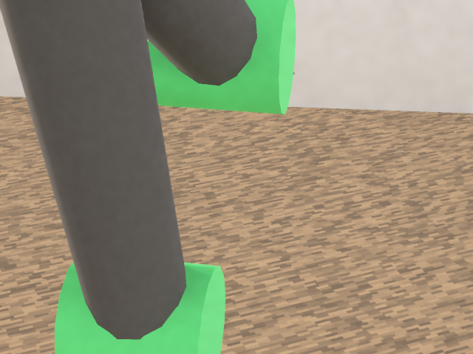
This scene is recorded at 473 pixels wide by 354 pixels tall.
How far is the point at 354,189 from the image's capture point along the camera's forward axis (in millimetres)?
3155

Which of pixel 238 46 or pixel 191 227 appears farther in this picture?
pixel 191 227

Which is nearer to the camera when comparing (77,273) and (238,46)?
(77,273)

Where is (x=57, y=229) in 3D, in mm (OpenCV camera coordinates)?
(-532, 157, 2918)

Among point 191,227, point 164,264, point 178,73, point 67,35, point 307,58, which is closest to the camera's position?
point 67,35

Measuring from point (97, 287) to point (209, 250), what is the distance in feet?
7.42

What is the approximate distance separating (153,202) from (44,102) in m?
0.09

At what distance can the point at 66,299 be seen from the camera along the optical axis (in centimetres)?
58.8

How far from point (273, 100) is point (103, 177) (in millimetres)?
198

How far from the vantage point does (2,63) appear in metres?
3.84

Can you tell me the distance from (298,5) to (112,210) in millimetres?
3198

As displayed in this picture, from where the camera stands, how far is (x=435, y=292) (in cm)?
260.4

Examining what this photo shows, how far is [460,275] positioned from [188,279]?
2.19 m

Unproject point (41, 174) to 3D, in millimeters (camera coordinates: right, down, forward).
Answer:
(-645, -9, 3259)

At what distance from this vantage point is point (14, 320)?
8.173 feet

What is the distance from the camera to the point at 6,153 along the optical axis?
3.41 metres

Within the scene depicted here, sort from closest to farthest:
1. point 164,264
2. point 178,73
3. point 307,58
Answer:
point 164,264 → point 178,73 → point 307,58

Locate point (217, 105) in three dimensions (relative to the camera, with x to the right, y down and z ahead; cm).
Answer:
(-1.3, -4.8, 66.8)

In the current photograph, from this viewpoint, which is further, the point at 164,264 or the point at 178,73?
the point at 178,73

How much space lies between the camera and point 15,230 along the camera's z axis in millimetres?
2914

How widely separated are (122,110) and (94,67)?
31 millimetres

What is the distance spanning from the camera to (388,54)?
3663 millimetres

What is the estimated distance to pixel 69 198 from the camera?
0.50 metres
